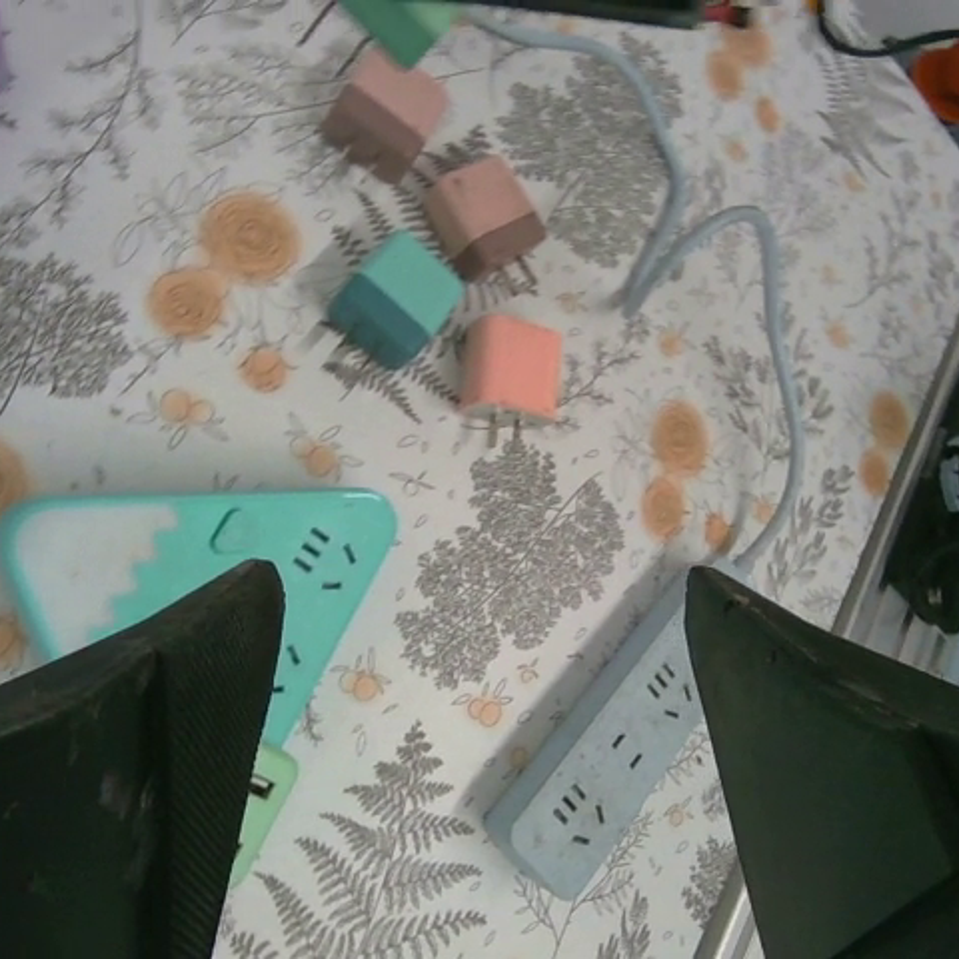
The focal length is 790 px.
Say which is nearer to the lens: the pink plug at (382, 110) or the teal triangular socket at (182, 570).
The teal triangular socket.
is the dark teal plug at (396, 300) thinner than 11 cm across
Yes.
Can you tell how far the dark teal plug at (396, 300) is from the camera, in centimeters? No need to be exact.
33 cm.
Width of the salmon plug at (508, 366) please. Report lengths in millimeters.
44 mm.
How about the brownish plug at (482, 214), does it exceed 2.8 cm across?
Yes.
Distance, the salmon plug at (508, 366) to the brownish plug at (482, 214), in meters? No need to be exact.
0.07 m.
